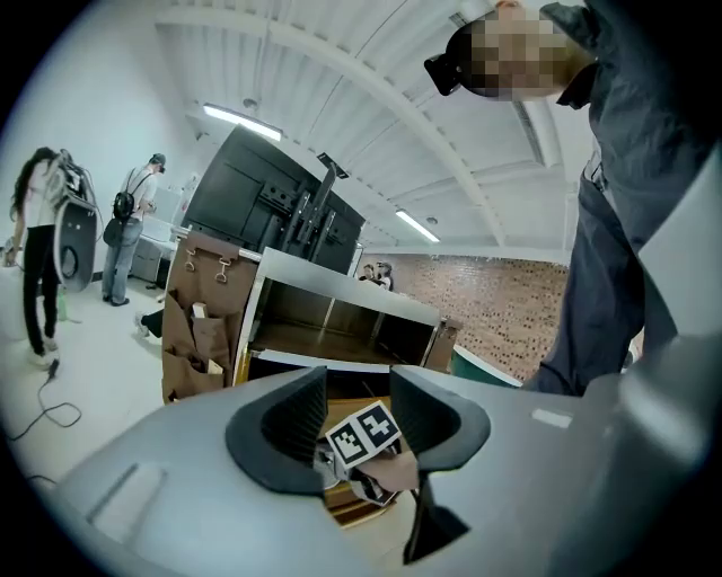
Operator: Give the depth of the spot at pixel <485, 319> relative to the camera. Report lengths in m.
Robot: 2.74
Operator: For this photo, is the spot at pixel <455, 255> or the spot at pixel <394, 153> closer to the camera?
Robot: spot at pixel <394, 153>
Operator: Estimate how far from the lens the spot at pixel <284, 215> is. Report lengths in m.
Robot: 0.90
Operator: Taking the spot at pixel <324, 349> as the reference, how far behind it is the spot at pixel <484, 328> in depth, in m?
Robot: 2.06
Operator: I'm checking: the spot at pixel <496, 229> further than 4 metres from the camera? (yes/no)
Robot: no
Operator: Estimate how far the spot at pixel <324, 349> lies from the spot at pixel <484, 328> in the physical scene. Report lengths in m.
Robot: 3.22
